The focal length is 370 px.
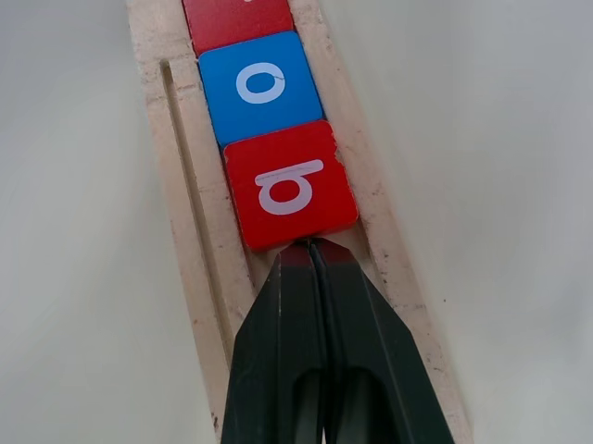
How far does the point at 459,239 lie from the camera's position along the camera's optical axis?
109 mm

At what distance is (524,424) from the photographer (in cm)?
9.9

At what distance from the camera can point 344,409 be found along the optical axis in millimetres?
60

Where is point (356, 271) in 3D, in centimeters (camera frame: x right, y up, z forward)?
(1.3, -1.0, 7.4)

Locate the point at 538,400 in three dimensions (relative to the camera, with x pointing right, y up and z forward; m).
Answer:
(0.068, -0.050, 0.100)

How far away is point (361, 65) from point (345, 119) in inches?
1.39

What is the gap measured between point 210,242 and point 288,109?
0.142ft

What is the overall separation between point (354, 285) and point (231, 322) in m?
0.039

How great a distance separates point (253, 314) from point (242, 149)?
50 mm

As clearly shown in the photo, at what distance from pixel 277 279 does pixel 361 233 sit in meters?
0.034

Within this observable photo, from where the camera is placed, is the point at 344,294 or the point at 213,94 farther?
the point at 213,94

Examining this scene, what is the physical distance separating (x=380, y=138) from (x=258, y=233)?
0.175 ft

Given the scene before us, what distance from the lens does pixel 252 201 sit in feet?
0.320

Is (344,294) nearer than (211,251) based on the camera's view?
Yes

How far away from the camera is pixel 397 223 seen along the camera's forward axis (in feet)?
0.315

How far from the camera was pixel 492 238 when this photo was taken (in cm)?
10.8

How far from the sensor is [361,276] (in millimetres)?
73

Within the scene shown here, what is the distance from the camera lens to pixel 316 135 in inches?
3.94

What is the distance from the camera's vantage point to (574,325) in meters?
0.102

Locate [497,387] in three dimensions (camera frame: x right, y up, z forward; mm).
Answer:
(57, -46, 101)

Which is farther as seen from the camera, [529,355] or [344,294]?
[529,355]
